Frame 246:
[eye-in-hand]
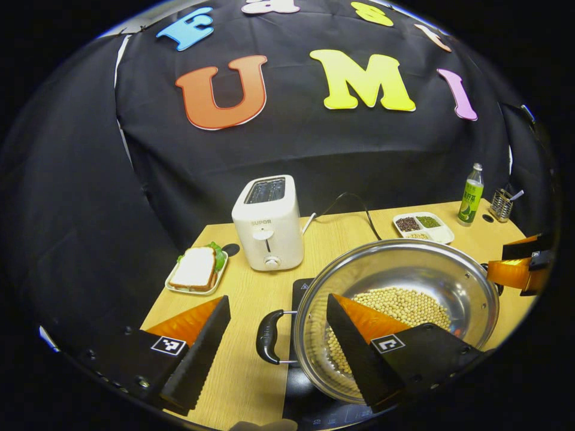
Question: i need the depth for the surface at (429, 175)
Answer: About 22.6 inches

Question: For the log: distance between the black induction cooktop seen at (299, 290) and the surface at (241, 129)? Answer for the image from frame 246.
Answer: About 20.5 inches

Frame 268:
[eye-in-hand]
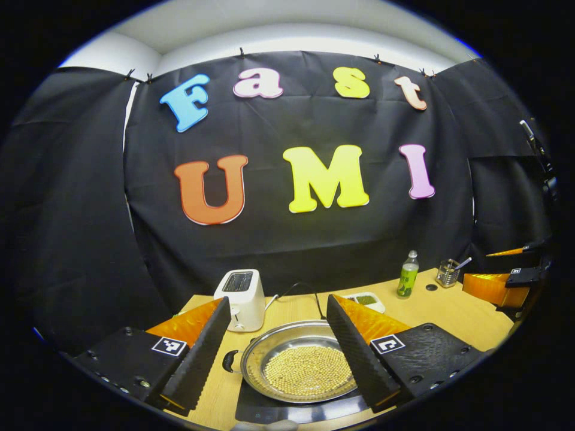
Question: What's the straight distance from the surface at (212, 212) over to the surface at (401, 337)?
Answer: About 29.5 inches

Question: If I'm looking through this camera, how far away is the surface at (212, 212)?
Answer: About 28.3 inches

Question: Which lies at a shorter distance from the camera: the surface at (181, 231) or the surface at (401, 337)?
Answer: The surface at (401, 337)

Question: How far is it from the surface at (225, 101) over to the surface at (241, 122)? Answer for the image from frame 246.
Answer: About 3.9 inches

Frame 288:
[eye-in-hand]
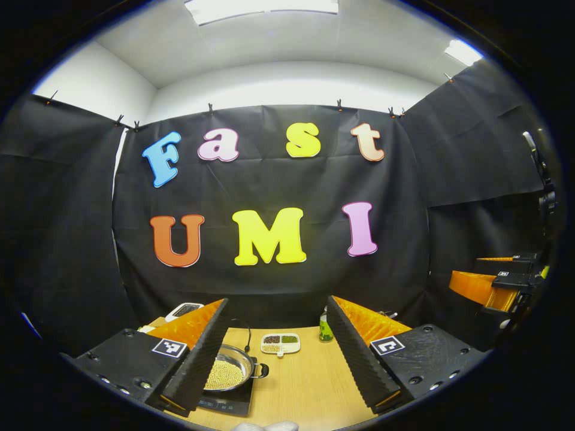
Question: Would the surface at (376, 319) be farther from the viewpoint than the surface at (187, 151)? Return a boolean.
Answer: False

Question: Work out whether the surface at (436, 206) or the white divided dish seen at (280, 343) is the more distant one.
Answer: The surface at (436, 206)

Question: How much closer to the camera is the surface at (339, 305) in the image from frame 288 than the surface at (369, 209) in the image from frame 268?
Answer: 24.4 inches

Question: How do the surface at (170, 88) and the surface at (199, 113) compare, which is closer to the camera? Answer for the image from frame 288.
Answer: The surface at (199, 113)

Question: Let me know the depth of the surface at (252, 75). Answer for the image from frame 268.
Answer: About 25.4 inches

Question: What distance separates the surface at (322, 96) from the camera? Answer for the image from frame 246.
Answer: About 18.5 inches

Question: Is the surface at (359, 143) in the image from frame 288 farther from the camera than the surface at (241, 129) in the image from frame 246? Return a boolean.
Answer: True

